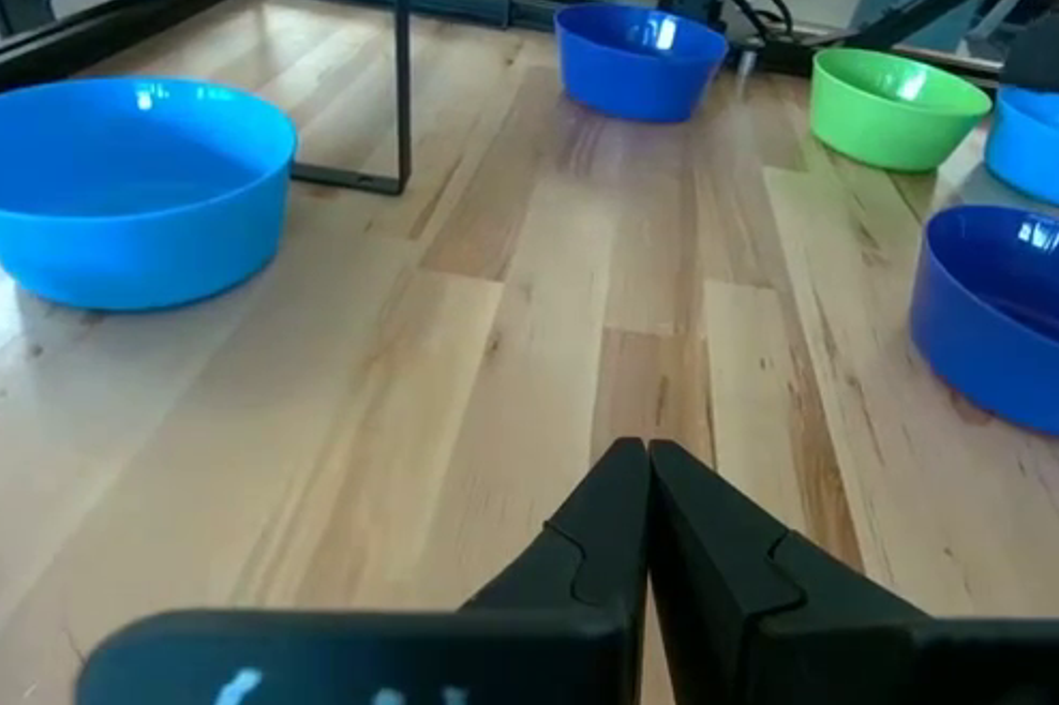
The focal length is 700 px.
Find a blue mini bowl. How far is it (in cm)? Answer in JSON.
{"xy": [614, 82], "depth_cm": 44.3}
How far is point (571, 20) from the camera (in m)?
0.489
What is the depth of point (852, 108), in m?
0.445
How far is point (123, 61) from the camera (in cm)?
41.9
